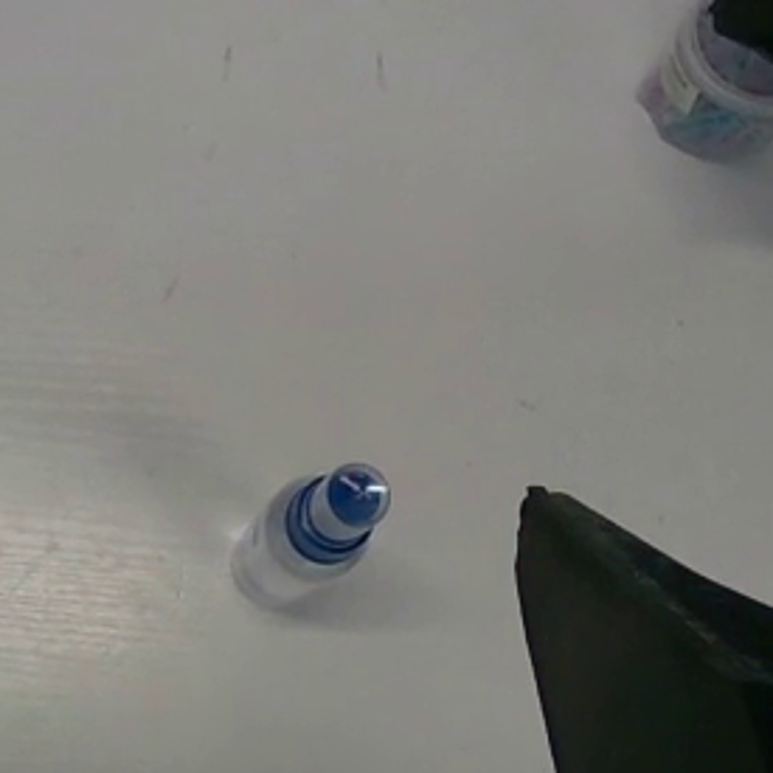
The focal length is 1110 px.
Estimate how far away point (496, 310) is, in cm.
43.2
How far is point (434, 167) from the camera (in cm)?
44.6
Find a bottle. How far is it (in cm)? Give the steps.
Pixel: (302, 543)
Opposite edges: (276, 496), (349, 570)
Apparent size = √((349 - 276)² + (570 - 496)²) = 104 px
True size ≈ 2.9 cm
Distance from the camera = focal length · true size / apparent size = 1110 · 2.9 / 104 = 31.0 cm
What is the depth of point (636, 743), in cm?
10.1
